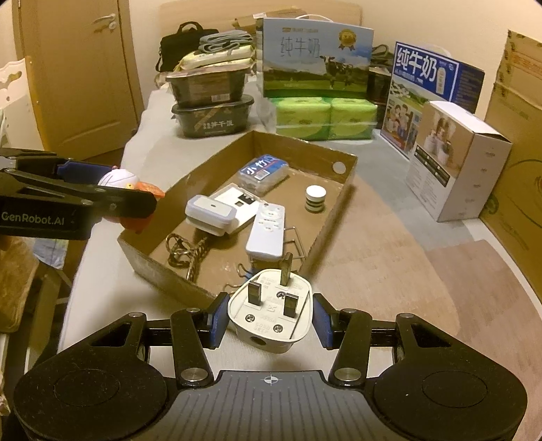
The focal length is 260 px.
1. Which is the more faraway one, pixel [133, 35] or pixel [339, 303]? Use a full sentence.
In terms of distance to the camera, between pixel [133, 35] and pixel [339, 303] the larger belongs to pixel [133, 35].
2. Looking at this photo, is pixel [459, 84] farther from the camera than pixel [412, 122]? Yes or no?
no
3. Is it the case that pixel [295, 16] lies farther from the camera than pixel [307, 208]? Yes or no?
yes
